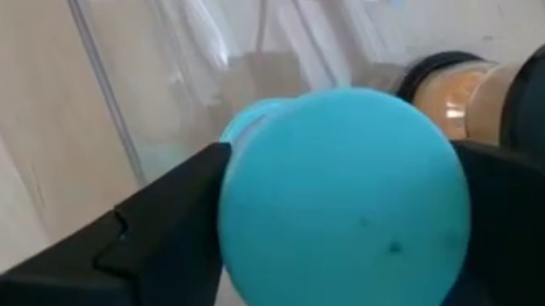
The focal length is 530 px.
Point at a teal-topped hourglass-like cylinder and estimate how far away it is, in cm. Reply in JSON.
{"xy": [344, 213], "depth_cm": 8.8}
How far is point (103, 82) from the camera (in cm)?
20.0
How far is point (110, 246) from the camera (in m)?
0.063
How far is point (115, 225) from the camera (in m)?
0.069
